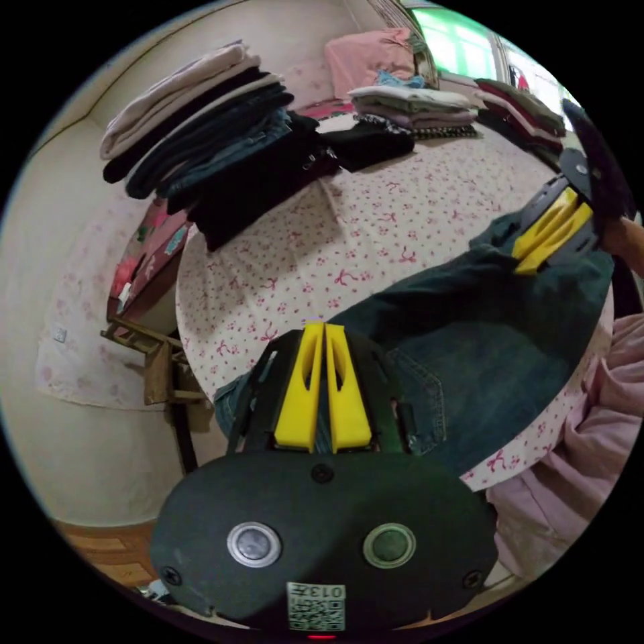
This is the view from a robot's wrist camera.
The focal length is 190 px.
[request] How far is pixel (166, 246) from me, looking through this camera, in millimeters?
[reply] 773
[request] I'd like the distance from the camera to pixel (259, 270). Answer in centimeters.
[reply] 32.6
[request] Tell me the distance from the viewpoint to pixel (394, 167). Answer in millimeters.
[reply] 316
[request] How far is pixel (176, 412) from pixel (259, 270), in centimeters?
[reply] 182.6
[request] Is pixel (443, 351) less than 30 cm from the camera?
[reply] yes
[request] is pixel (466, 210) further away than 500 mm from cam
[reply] no
